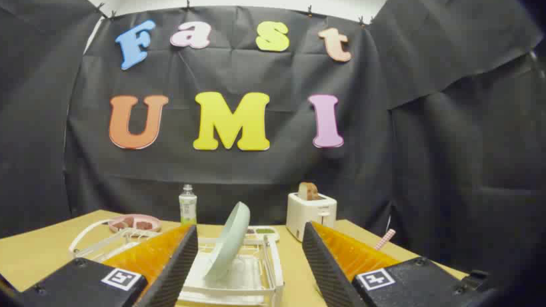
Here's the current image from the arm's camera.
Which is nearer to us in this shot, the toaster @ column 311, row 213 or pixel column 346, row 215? The toaster @ column 311, row 213, by the look of it.
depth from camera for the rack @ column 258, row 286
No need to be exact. 37 centimeters or so.
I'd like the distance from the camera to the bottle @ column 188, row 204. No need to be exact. It's roughly 66 centimeters from the lens.
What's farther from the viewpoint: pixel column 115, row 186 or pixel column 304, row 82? The more distant is pixel column 304, row 82.
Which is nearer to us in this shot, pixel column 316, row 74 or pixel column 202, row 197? pixel column 202, row 197
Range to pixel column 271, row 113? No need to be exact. Around 105 centimeters.
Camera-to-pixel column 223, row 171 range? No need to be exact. It's roughly 97 centimeters from the lens.
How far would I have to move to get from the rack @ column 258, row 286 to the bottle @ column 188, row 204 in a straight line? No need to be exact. Close to 41 centimeters.
